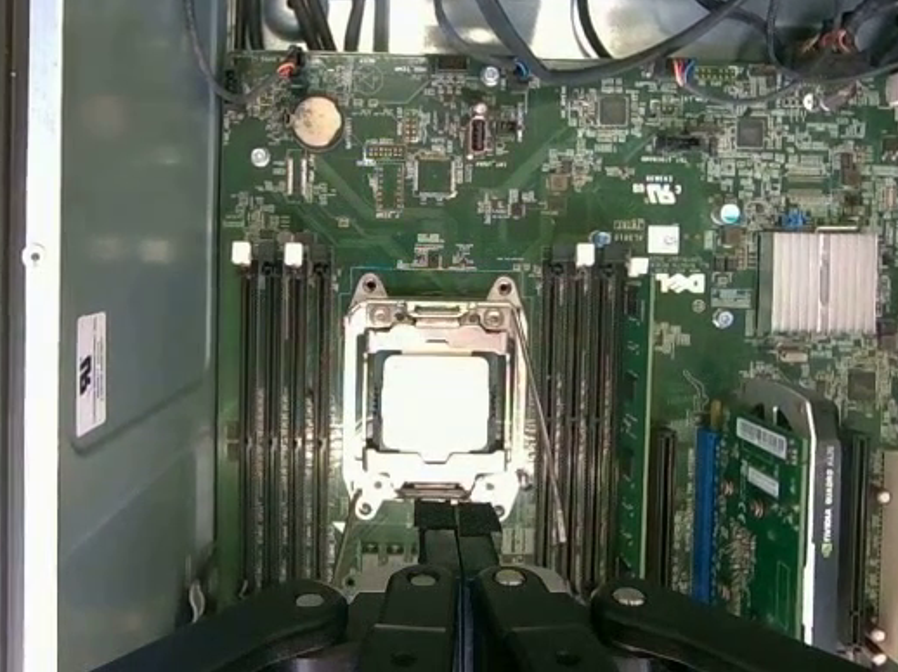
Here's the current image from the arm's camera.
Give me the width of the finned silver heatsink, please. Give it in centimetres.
4.7 cm
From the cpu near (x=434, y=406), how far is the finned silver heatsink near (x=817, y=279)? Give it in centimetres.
16.7 cm
